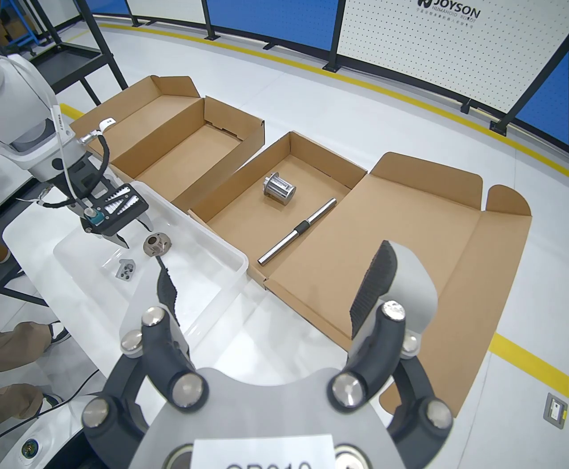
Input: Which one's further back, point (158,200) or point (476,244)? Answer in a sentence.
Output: Point (158,200) is the more distant one.
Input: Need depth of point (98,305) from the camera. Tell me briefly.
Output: Close to 15.2in.
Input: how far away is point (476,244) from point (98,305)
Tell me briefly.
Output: Looks like 25.6in.
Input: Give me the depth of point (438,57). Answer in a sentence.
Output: That's 43.8in.
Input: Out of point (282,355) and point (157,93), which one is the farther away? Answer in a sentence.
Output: Point (157,93) is the more distant one.
